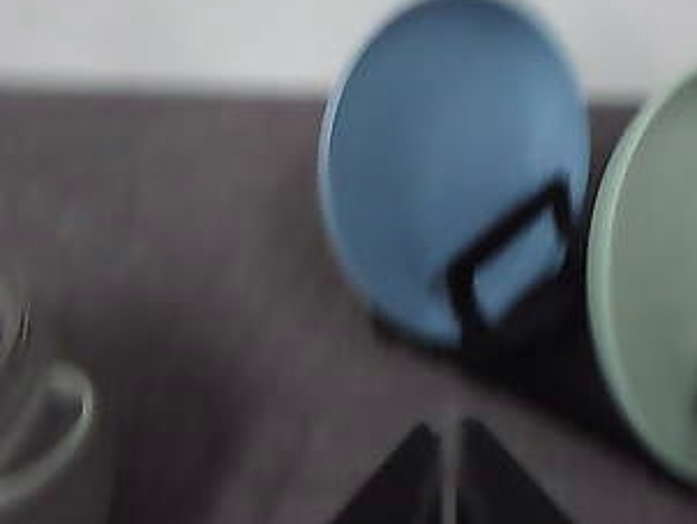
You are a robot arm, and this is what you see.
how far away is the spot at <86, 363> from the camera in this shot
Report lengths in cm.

About 66.5 cm from the camera.

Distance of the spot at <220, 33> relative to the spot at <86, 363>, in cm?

Just about 34.9 cm.

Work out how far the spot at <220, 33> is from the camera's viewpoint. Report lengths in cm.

It's about 89.6 cm away.

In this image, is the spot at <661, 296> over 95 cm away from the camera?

no

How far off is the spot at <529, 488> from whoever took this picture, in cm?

That's 10.6 cm.

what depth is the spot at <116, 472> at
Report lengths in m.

About 0.588 m from the camera.

